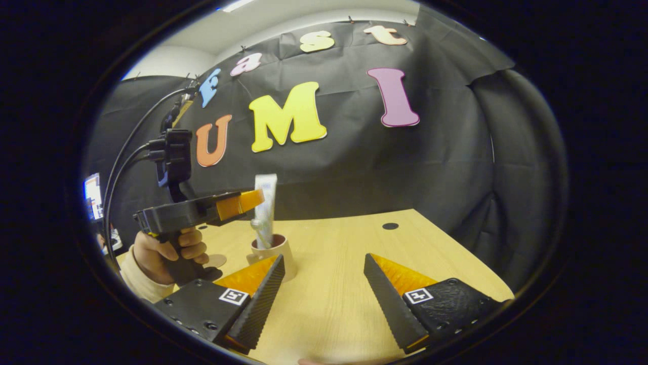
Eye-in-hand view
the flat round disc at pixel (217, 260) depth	13.7 inches.
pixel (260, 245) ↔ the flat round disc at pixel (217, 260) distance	9.3 inches.
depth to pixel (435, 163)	20.6 inches.
